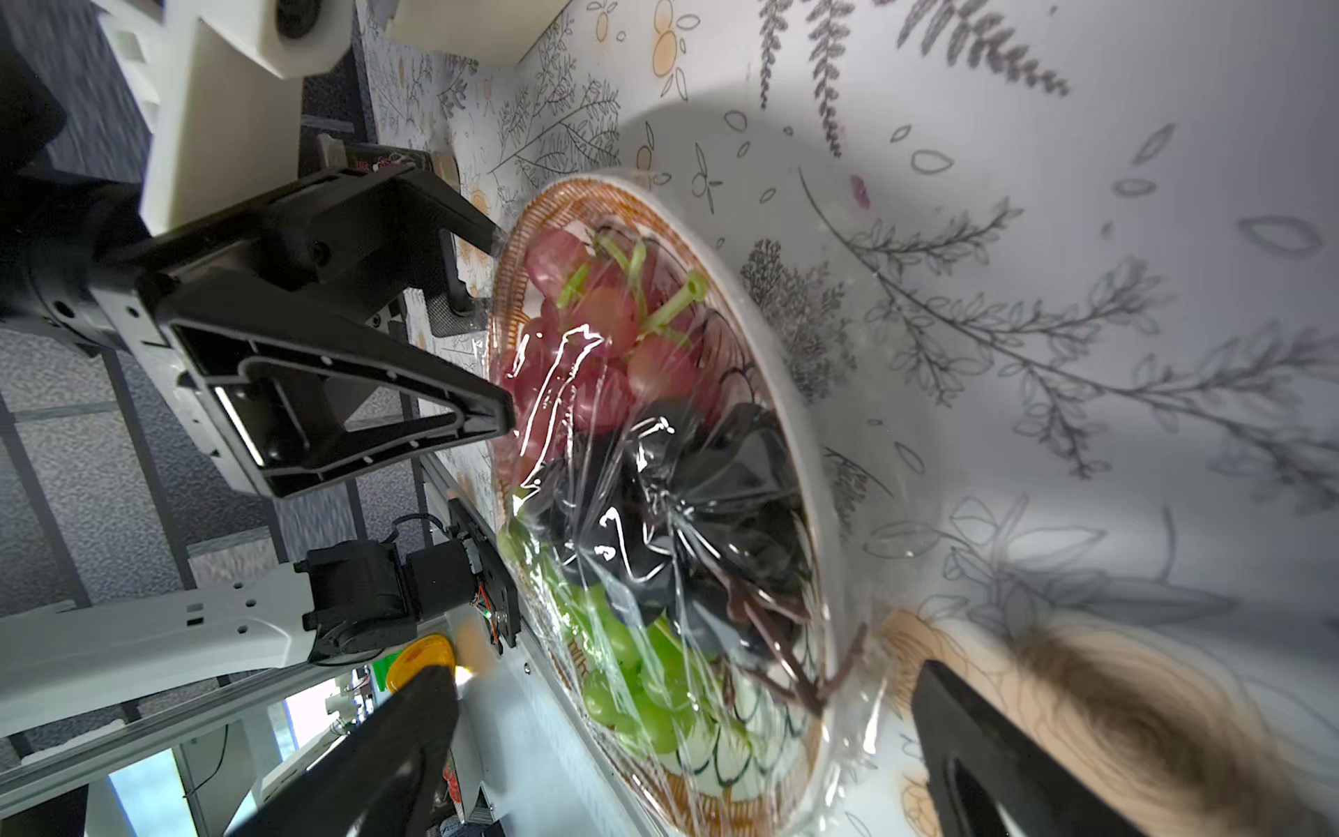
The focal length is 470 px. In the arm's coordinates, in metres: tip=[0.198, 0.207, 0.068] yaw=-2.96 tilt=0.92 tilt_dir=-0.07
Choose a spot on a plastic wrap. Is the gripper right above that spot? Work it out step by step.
Plastic wrap: pixel (667, 530)
Spot straight below the gripper: (745, 647)
Offset right in the picture ≈ -0.024 m
Offset up in the picture ≈ 0.019 m
Picture right, in the arm's axes = (cos(yaw), sin(yaw)) = (cos(-2.96), sin(-2.96)) = (-0.984, -0.181)
Picture up, in the arm's axes = (-sin(yaw), cos(yaw)) = (0.181, -0.984)
Move = offset right × picture right + offset up × picture up = -0.024 × (-0.984, -0.181) + 0.019 × (0.181, -0.984) = (0.027, -0.014) m
Goal = tip + move = (0.198, 0.207) + (0.027, -0.014) = (0.225, 0.193) m
Distance to move = √(0.027² + (-0.014)²) = 0.030 m
Lined up (within 0.02 m)? 0.030 ≥ 0.02, so no
